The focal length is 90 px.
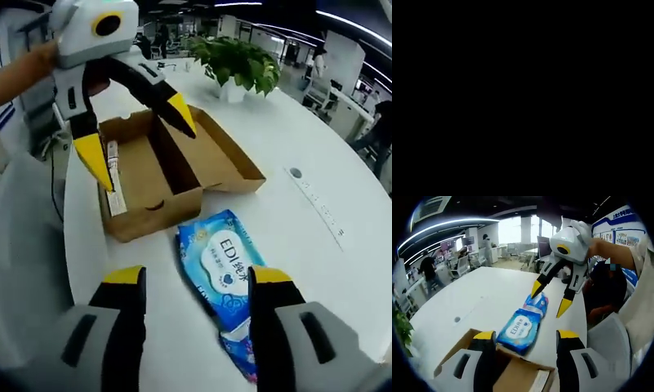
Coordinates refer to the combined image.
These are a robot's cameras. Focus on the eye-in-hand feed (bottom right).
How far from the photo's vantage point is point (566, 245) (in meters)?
0.118

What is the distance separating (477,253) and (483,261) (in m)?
0.587

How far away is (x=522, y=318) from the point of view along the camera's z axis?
328 millimetres

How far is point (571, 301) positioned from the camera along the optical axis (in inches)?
6.54

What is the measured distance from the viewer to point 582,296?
19.76 inches

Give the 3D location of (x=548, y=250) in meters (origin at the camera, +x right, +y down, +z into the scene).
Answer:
(0.271, -0.511, 0.915)

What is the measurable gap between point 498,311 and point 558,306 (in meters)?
0.306

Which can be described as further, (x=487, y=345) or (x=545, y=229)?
(x=545, y=229)

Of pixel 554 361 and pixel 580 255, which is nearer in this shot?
pixel 580 255

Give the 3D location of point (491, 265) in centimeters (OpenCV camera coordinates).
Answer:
(-152.3, -121.3, 347.9)

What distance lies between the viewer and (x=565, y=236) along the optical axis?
0.370 ft

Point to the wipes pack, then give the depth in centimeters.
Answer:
(518, 330), 28.1 centimeters

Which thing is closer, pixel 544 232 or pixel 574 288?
pixel 574 288

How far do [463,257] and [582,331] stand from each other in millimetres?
2671

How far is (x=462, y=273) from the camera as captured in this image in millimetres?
1980

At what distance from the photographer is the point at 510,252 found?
4.278 meters

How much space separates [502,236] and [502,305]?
544.6 cm

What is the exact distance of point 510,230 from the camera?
13.243 feet
